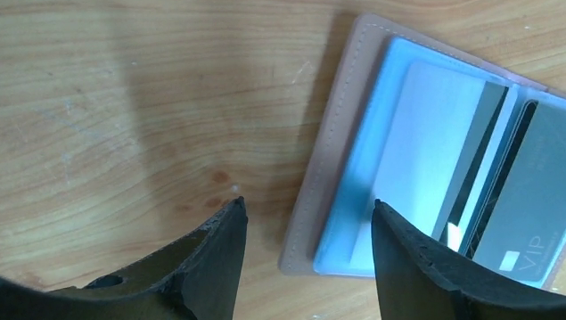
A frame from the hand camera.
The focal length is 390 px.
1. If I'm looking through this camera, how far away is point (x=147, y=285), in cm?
7.3 centimetres.
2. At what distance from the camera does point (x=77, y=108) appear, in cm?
13.3 centimetres.
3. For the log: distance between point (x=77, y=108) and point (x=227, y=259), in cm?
7.3 centimetres.
